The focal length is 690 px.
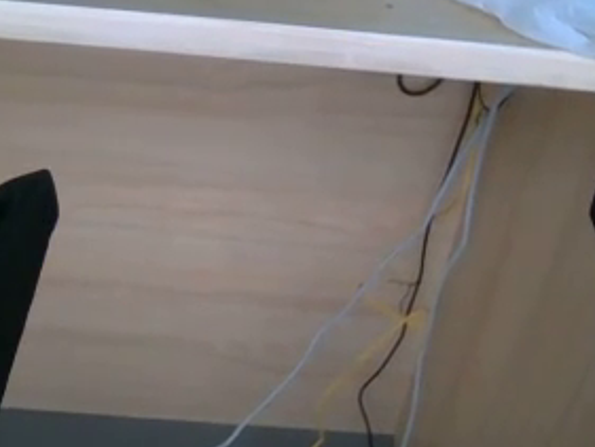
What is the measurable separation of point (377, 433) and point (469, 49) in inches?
39.23

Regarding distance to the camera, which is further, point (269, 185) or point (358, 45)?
point (269, 185)

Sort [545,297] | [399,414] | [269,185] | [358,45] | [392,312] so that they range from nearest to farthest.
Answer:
[358,45]
[545,297]
[269,185]
[392,312]
[399,414]

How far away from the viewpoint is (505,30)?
32.9 centimetres

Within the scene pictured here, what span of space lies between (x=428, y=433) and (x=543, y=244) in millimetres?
435

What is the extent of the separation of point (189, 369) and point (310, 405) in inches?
8.36

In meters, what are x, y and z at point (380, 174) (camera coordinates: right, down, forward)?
(0.102, -0.061, 0.894)

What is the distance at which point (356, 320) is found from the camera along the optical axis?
1.045 metres

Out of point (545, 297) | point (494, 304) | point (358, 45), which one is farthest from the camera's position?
point (494, 304)

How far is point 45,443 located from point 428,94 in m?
0.854

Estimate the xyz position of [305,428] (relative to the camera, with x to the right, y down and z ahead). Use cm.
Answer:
(1.0, 35.7, 120.1)

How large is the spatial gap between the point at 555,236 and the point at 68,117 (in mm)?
574

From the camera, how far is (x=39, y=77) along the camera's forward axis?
0.807 m

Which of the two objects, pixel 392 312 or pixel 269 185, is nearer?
pixel 269 185

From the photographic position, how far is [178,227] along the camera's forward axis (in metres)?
0.951

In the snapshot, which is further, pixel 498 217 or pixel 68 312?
pixel 68 312

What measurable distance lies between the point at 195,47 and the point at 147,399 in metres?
0.988

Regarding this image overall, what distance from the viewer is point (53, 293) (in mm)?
1036

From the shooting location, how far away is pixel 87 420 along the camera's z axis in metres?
1.195

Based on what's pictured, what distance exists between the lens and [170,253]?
97.9 cm

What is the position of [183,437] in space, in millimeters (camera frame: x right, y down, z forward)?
(-200, 369, 1182)

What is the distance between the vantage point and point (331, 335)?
3.499 ft

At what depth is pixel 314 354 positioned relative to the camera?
1095 millimetres
